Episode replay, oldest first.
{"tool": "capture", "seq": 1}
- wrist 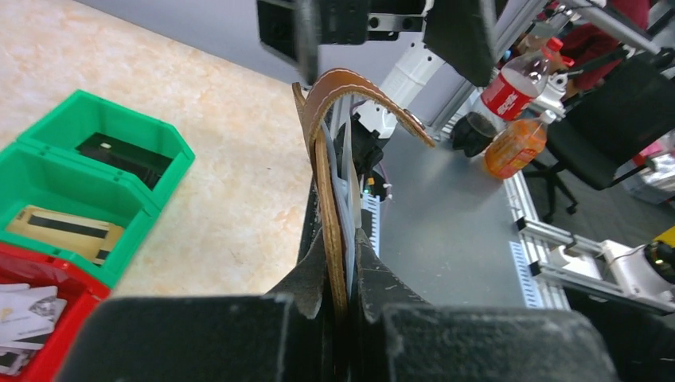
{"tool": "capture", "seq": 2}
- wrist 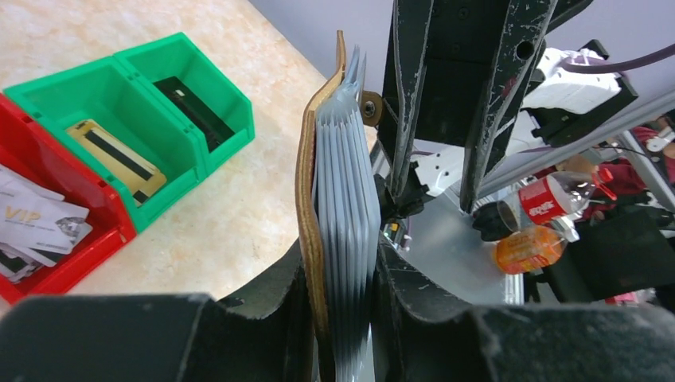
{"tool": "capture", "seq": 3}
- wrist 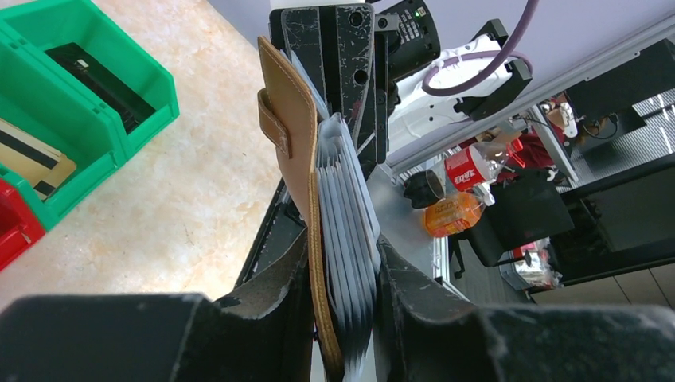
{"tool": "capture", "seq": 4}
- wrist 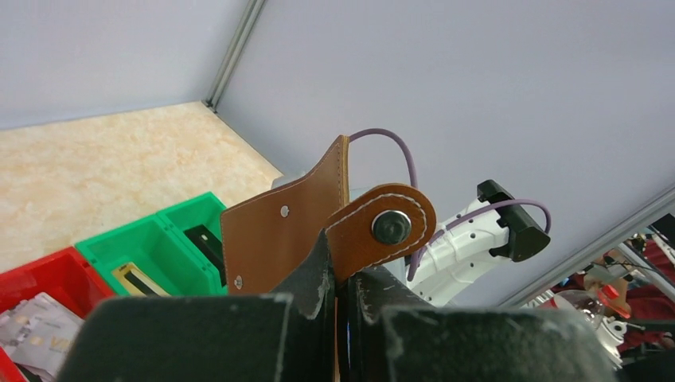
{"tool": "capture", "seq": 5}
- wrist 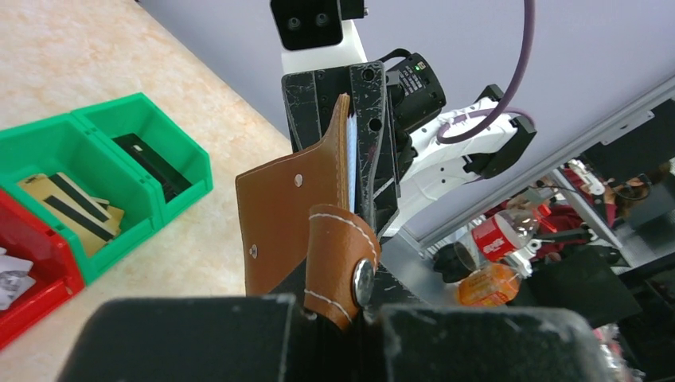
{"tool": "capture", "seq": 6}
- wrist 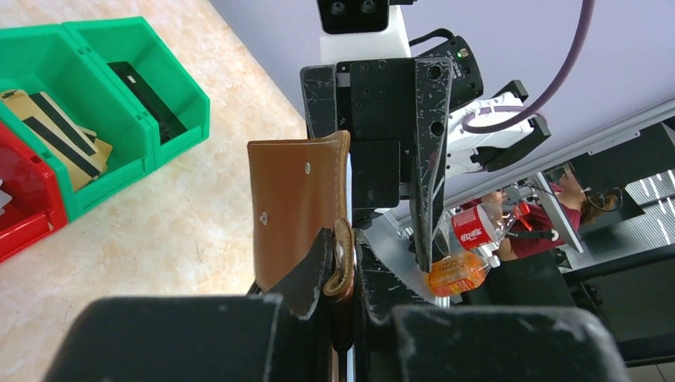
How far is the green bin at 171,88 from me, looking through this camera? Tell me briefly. About 50.8 centimetres from the camera.
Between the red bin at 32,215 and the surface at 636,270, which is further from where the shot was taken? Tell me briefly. The surface at 636,270, it's more distant.
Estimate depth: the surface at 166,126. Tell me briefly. That's 49.0 centimetres.
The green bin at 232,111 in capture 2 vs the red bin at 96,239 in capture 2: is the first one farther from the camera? Yep
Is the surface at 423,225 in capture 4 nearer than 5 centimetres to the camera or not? Nope
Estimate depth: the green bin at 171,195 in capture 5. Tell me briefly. About 51.9 centimetres.
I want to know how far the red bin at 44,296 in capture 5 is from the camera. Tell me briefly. 33.9 centimetres from the camera.
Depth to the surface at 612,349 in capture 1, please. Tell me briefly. It's about 86.4 centimetres away.
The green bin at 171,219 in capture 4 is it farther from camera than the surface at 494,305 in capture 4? Nope
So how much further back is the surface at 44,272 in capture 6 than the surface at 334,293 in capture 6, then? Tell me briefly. It's 25.7 centimetres farther away.
